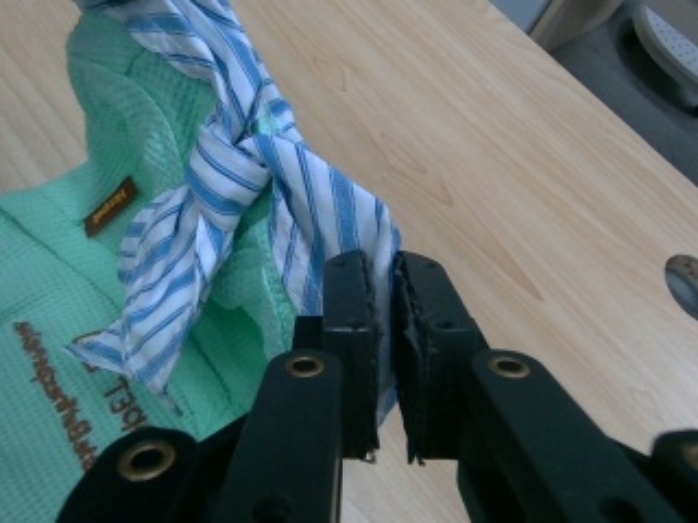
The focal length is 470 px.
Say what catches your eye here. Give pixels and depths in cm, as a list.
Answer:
- knot (243, 153): 9.7 cm

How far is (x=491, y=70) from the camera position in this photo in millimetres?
339

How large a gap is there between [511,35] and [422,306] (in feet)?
1.174

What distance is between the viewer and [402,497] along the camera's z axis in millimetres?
188

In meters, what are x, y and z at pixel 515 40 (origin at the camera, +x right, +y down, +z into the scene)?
(0.128, -0.170, 0.365)

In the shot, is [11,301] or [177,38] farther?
[11,301]

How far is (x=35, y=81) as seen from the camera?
23.5cm

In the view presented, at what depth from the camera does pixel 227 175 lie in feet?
0.316

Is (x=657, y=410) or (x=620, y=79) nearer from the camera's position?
(x=657, y=410)

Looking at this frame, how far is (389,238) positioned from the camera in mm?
95

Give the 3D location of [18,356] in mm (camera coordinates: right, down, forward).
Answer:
(-123, 35, 171)

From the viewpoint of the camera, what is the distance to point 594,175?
31.3 centimetres

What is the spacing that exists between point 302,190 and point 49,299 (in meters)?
0.143

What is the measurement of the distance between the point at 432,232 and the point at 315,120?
93 mm

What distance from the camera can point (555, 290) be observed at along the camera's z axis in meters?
0.259

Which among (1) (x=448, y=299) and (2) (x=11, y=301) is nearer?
(1) (x=448, y=299)

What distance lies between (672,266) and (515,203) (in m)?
0.107

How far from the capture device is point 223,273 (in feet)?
0.361
